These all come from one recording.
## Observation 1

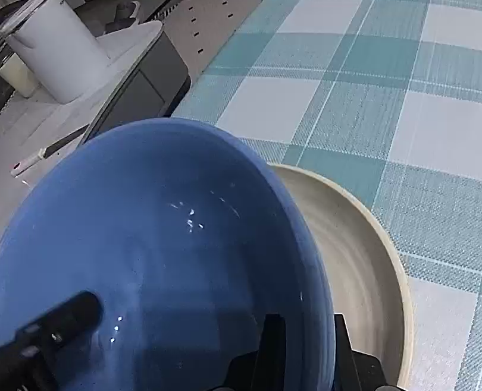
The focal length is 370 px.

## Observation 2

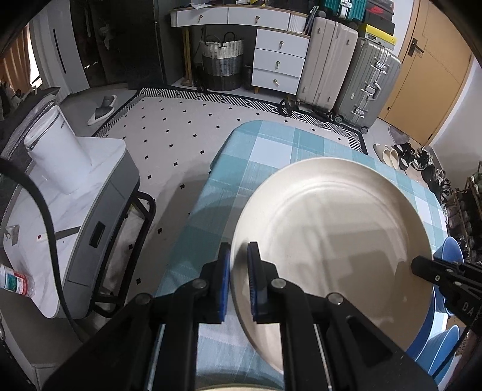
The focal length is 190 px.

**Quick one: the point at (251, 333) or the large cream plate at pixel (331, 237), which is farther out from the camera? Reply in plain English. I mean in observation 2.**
The large cream plate at pixel (331, 237), it's more distant.

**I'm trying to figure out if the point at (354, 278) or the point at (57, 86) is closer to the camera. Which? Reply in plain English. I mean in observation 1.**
The point at (354, 278), I think.

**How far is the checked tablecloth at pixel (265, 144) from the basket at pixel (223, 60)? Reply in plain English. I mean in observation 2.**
The distance is about 1153 millimeters.

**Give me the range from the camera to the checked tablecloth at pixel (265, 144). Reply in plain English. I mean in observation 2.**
360 millimeters.

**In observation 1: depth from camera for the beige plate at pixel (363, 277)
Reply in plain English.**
The depth is 170 millimeters.

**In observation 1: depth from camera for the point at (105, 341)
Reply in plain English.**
Looks like 170 millimeters.

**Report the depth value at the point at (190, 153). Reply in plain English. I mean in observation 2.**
Approximately 927 millimeters.

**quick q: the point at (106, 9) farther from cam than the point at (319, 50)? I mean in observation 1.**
yes

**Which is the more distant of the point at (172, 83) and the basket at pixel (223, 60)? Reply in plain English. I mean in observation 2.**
The point at (172, 83) lies farther out.

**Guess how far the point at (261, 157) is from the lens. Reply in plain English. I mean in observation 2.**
Maybe 342 millimeters.

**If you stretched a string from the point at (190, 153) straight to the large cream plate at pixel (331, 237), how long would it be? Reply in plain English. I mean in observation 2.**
~892 millimeters

